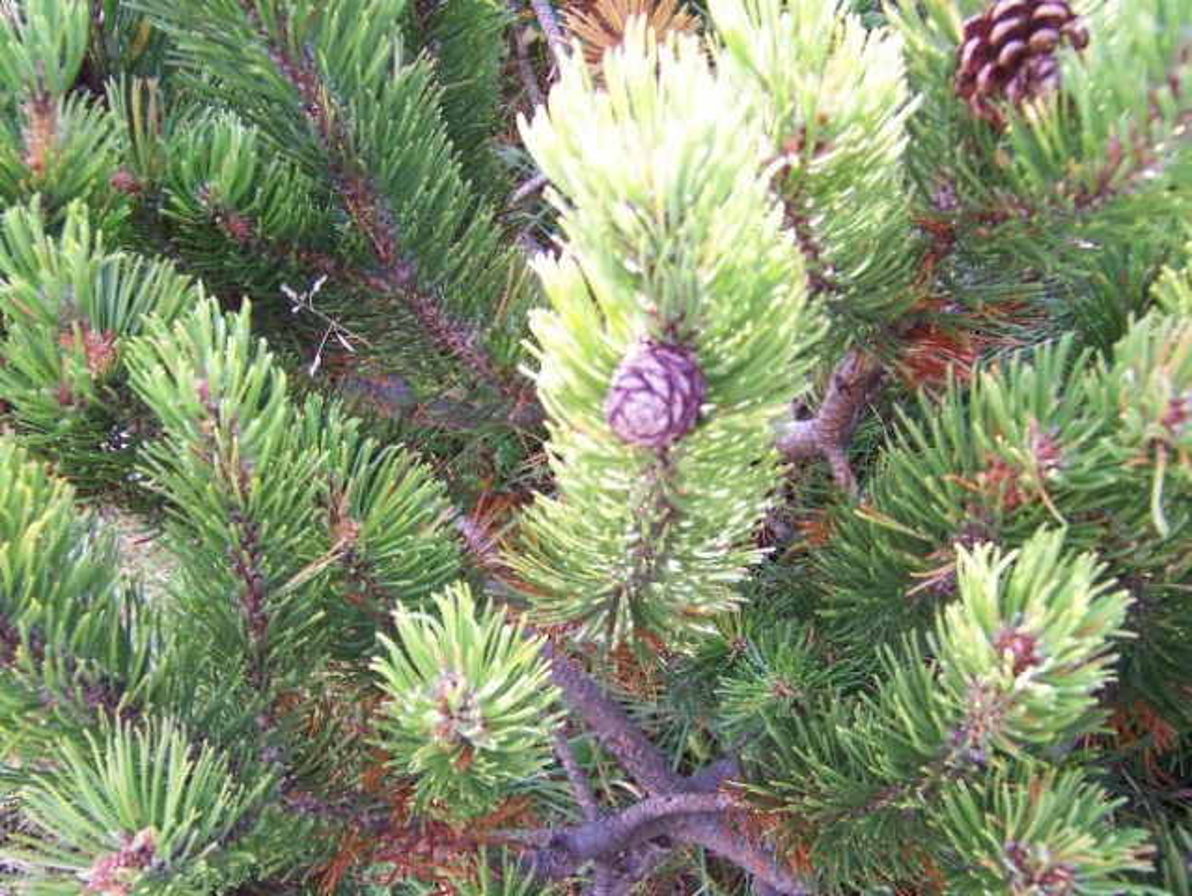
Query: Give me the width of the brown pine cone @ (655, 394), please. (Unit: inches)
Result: around 1.1 inches
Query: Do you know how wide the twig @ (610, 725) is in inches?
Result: around 0.6 inches
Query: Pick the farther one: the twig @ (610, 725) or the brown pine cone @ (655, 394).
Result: the twig
